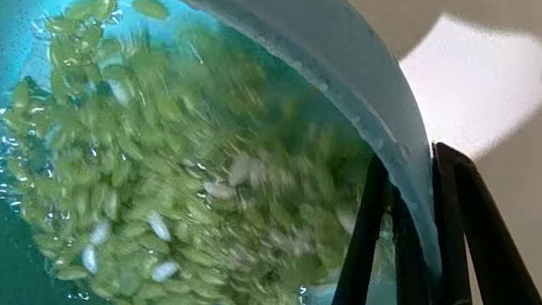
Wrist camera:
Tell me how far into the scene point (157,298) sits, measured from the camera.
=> approximately 6.9 inches
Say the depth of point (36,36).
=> approximately 6.1 inches
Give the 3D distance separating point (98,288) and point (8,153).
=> approximately 1.9 inches
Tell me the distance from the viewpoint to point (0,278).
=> approximately 6.8 inches
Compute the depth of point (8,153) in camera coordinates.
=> approximately 6.8 inches
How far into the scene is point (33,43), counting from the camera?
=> approximately 6.2 inches
